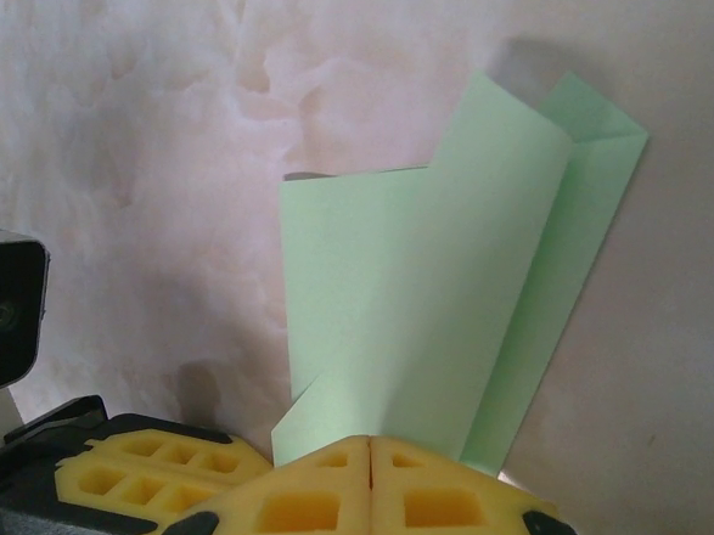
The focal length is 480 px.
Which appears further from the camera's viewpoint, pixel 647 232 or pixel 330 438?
pixel 330 438

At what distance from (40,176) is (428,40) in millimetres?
223

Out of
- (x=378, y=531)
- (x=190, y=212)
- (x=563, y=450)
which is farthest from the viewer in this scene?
(x=190, y=212)

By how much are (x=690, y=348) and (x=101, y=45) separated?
19.8cm

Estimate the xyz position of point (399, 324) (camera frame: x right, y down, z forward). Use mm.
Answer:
(9, 12, 101)

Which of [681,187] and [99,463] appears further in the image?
[99,463]

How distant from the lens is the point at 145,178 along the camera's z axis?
6.59 inches

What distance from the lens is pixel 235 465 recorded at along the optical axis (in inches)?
5.45

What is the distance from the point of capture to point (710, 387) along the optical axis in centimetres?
6.8

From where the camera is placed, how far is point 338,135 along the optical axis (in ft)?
0.351

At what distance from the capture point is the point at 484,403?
0.091 m

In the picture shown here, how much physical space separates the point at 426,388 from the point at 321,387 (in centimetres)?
3.3

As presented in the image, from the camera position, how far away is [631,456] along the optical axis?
0.076 metres

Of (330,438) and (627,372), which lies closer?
(627,372)

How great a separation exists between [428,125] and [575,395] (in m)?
0.056

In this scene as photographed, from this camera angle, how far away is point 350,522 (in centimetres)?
6.1

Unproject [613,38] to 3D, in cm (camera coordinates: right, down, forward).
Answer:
(3.8, -3.4, 7.0)

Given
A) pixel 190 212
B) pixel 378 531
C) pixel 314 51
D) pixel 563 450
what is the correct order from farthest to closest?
pixel 190 212
pixel 314 51
pixel 563 450
pixel 378 531

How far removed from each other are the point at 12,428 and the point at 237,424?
70 millimetres

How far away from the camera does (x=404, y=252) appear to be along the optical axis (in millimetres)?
98

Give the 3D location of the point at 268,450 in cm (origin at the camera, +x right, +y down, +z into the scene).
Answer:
(-2.7, 5.5, 14.3)

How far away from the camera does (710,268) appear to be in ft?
0.216

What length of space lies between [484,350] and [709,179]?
4.4 centimetres
